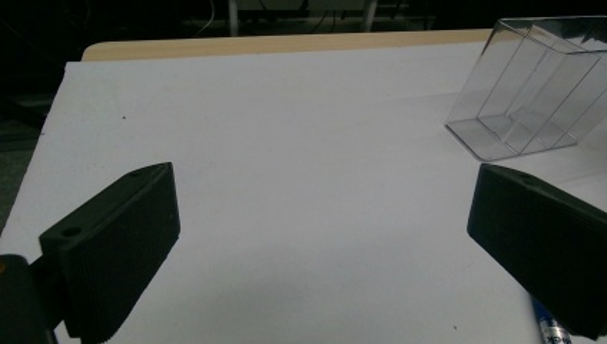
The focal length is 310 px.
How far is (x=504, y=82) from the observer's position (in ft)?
0.733

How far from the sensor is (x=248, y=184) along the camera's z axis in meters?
0.230

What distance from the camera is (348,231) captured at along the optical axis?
8.26 inches

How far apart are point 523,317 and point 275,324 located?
0.475 ft

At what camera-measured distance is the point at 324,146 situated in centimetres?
26.8

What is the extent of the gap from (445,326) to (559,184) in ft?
0.613

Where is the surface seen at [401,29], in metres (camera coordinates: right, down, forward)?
(0.649, -0.948, 2.055)

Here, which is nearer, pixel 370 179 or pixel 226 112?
pixel 370 179

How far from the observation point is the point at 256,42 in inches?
17.27

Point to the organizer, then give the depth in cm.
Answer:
(528,86), 21.3 cm

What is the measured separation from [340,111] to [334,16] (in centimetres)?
194.6

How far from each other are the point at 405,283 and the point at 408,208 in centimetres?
6.0

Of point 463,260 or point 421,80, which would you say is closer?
point 463,260

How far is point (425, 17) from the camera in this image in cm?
204.5

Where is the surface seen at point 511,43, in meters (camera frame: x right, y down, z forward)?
(0.142, -0.088, 0.210)

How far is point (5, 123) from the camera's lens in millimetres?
1132

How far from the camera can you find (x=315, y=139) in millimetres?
273

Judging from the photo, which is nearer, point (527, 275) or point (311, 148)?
point (527, 275)
